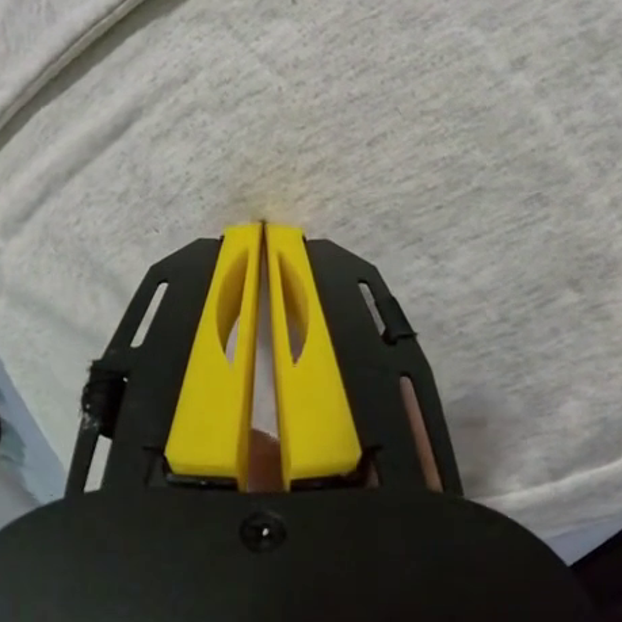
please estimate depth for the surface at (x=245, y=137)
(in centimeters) Approximately 17.9cm
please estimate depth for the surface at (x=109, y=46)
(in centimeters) Approximately 17.5cm
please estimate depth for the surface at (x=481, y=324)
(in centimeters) Approximately 18.6cm
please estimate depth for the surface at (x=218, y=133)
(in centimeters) Approximately 18.2cm
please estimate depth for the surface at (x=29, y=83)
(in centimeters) Approximately 18.7cm
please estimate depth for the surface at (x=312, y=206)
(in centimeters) Approximately 18.5cm
